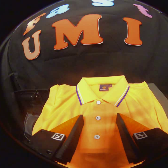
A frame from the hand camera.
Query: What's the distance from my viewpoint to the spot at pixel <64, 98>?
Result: Approximately 7.8 inches
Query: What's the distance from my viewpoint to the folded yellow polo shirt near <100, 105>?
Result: Approximately 6.0 inches
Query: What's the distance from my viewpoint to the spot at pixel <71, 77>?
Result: Approximately 27.7 inches
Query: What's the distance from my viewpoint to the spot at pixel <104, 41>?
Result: Approximately 18.6 inches
